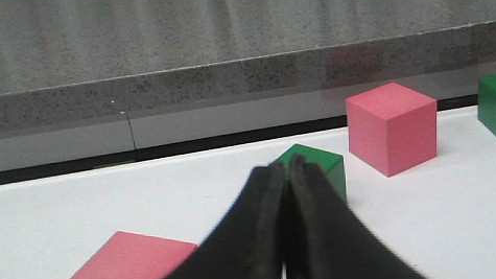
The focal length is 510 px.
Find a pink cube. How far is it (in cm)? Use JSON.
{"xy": [392, 118], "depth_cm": 44.9}
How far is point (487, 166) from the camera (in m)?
0.467
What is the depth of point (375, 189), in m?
0.456
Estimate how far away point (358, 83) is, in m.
0.552
